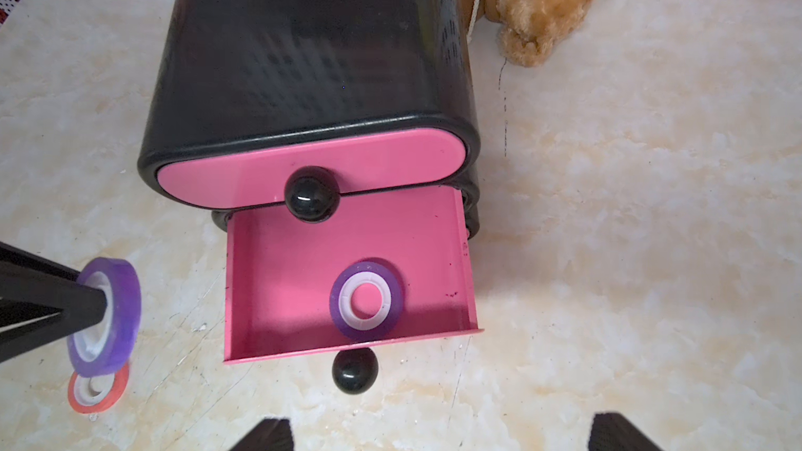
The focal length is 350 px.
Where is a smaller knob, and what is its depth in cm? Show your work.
Location: (312, 196)
Edges: (284, 194), (340, 194)
Apparent size = 340 - 284 = 56 px
Real size ≈ 3.0 cm
Depth = focal length · real size / apparent size = 350 · 3.0 / 56 = 18.8 cm
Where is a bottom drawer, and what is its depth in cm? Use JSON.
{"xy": [396, 228], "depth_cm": 27.9}
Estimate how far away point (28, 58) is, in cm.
51.5
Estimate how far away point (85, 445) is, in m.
0.324
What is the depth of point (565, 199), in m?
0.362
